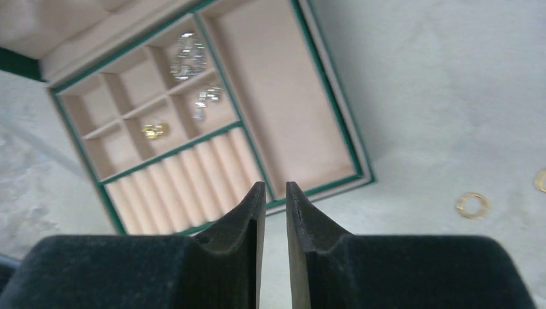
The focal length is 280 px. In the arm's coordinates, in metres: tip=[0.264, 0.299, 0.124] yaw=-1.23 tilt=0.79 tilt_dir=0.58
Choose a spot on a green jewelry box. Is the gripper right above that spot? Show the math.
Green jewelry box: at (275, 133)
Where the gripper would land: (297, 166)
Gap right in the picture ~ -0.018 m
Gap up in the picture ~ 0.025 m
Picture right, in the arm's axes = (cos(yaw), sin(yaw)) = (cos(-1.23), sin(-1.23)) = (0.334, -0.942)
Picture up, in the arm's axes = (-sin(yaw), cos(yaw)) = (0.942, 0.334)
Move = gap right * picture right + gap up * picture up = -0.018 * (0.334, -0.942) + 0.025 * (0.942, 0.334) = (0.018, 0.025) m
Goal = tip + move = (0.264, 0.299) + (0.018, 0.025) = (0.282, 0.324) m
Length of the move = sqrt(0.018**2 + 0.025**2) = 0.031 m
Lined up (within 0.02 m)? 0.031 >= 0.02, so no
